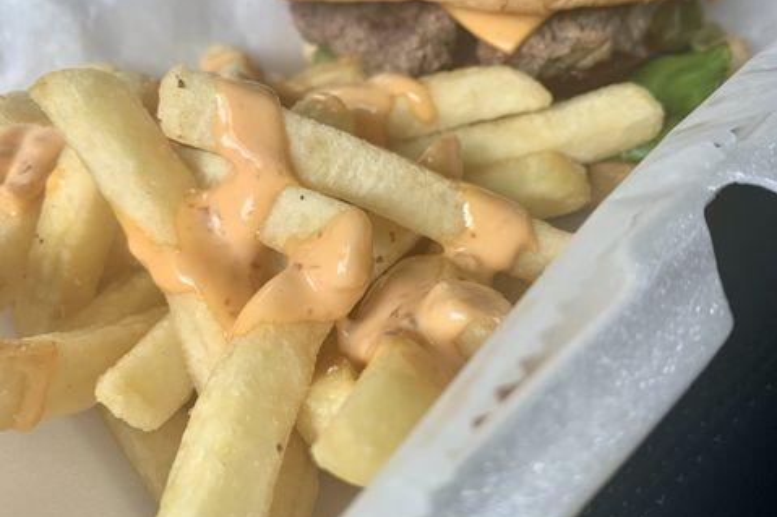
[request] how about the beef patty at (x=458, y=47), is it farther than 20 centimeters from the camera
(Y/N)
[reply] Y.
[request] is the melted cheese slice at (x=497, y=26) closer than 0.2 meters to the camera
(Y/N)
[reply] N.
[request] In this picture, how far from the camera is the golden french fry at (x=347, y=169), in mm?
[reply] Roughly 314 millimeters.
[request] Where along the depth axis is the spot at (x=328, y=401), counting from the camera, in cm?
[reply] Roughly 29.9 centimeters.
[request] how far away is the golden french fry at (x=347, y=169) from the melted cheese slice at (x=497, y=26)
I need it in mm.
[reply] Roughly 82 millimeters.
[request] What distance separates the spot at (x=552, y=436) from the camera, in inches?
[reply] Roughly 9.8 inches.
